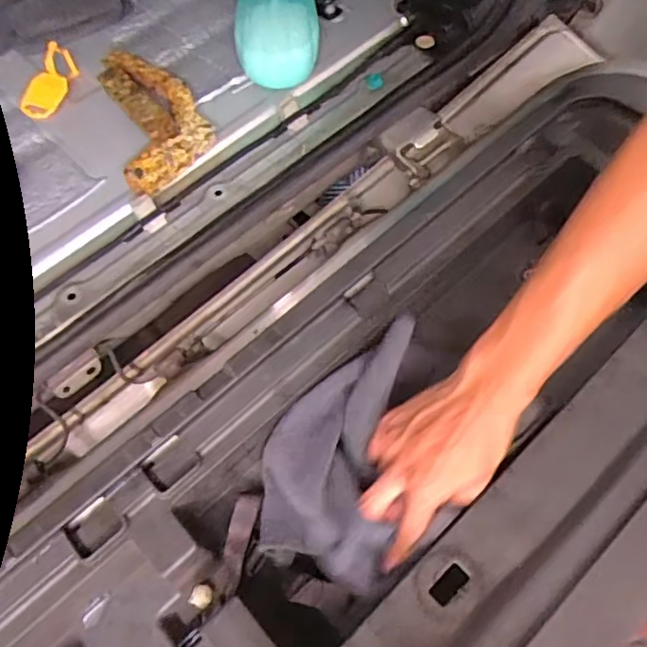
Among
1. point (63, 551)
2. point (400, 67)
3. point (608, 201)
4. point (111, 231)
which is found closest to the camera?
point (608, 201)

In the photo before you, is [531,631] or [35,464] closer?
[531,631]

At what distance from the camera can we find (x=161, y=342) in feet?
1.90

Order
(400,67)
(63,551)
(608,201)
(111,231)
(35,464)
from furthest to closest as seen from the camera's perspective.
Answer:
1. (400,67)
2. (111,231)
3. (35,464)
4. (63,551)
5. (608,201)

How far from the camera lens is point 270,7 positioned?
594 millimetres

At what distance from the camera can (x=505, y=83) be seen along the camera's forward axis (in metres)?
0.69

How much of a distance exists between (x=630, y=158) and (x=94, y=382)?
478 millimetres

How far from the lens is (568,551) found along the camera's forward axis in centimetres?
40.3

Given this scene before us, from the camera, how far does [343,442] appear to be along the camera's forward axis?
0.48 meters

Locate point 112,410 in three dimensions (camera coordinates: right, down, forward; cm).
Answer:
(-19.6, 8.0, 55.1)

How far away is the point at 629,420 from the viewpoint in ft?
1.49

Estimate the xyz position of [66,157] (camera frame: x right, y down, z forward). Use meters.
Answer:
(-0.261, -0.169, 0.603)

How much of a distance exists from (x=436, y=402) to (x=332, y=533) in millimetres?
125

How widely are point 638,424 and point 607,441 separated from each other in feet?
0.10

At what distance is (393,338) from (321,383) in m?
0.07

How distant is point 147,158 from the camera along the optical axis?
576 mm

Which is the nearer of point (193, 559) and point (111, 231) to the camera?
point (193, 559)

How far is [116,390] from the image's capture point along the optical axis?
1.826ft

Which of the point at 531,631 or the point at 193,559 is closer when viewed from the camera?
the point at 531,631

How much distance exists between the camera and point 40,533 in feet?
1.38

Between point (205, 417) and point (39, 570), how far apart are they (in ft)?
0.51

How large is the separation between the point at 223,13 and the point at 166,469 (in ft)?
1.78

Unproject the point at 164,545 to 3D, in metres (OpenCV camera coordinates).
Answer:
(-0.116, 0.162, 0.433)
